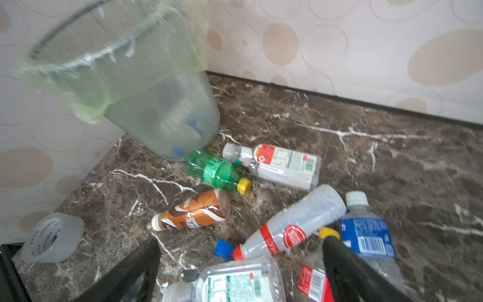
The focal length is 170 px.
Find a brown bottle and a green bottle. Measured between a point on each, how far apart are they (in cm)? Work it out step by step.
Brown bottle: pixel (203, 210), depth ≈ 30.9 cm
Green bottle: pixel (210, 168), depth ≈ 35.2 cm
Offset across the image ≈ 6.7 cm
Depth offset = 35.2 - 30.9 = 4.3 cm
Total distance = sqrt(offset across the image^2 + depth offset^2) = sqrt(6.7^2 + 4.3^2) = 8.0 cm
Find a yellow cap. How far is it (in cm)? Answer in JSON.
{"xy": [324, 230], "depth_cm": 27.3}
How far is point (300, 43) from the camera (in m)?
0.430
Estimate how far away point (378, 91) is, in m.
0.420
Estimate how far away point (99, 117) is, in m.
0.287
